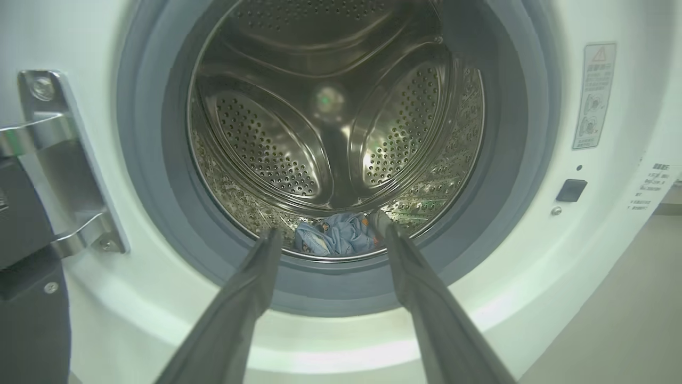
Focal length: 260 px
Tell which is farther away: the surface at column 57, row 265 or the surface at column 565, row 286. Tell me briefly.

Looks like the surface at column 565, row 286.

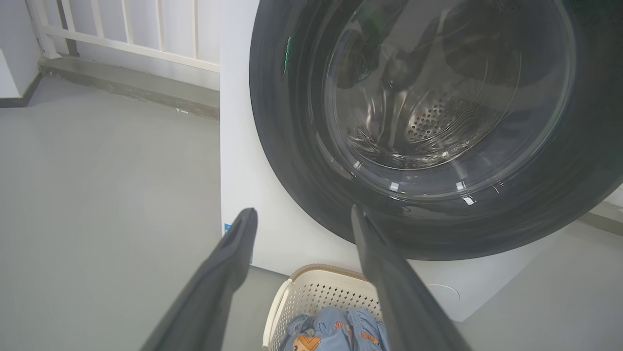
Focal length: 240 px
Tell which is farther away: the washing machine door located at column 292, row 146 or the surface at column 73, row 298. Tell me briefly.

Looks like the surface at column 73, row 298.

